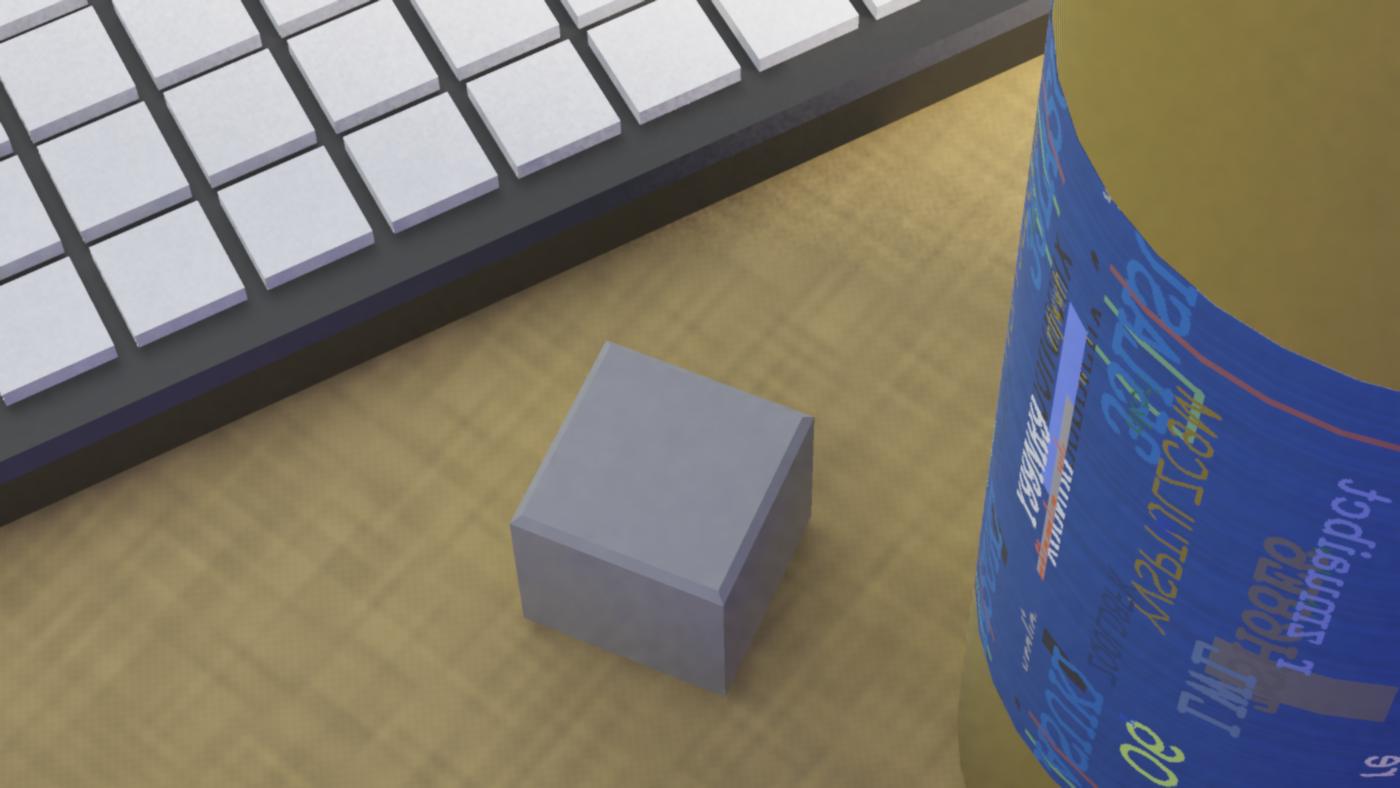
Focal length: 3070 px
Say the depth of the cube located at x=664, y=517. 15.0 in or so.
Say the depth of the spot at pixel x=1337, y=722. 11.9 in or so.
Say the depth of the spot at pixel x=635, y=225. 17.0 in or so.
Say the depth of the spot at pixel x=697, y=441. 15.2 in or so.
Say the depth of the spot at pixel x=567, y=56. 17.0 in or so.
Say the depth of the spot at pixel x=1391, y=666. 11.4 in or so.
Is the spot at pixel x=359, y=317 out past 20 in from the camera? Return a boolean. False
